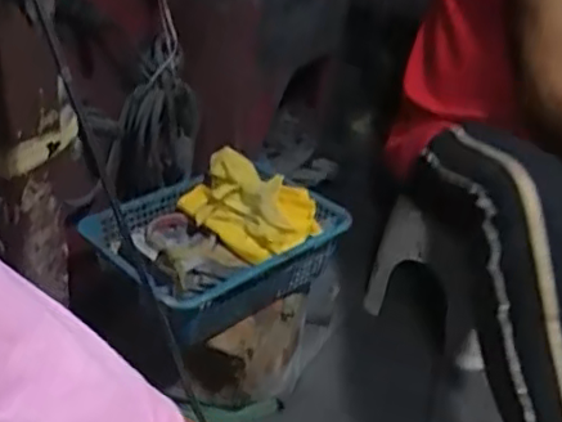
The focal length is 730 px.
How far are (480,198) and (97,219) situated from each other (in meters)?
0.489

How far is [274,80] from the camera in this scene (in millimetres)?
1314

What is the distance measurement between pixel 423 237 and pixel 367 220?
0.762 ft

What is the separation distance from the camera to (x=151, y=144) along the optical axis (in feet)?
3.553

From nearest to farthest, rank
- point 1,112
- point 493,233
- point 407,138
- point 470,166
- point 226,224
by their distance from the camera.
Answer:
point 1,112, point 493,233, point 470,166, point 226,224, point 407,138

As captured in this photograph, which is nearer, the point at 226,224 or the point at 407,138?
the point at 226,224

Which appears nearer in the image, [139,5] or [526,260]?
[526,260]

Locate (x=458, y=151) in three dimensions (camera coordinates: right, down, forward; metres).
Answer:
(0.221, -0.074, 0.922)

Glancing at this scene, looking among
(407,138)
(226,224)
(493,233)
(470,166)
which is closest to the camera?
(493,233)

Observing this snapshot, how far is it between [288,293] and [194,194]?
7.80 inches

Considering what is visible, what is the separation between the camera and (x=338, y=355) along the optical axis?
1.327 meters

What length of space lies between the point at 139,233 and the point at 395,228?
423 mm

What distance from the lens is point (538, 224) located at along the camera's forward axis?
2.252ft

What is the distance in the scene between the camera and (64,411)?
0.788 ft

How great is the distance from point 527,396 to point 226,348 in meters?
0.355

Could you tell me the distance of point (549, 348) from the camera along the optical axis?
0.713 metres

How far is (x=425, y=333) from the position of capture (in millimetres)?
1232

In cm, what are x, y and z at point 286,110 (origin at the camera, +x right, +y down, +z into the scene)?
(1.2, -24.0, 174.2)

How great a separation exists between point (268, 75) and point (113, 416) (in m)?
1.102

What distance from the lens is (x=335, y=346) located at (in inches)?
52.25

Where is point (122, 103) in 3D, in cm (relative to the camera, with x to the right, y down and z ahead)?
(-22.8, -15.5, 105.0)

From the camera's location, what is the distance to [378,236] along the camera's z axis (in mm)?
1346

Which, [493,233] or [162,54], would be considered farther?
[162,54]
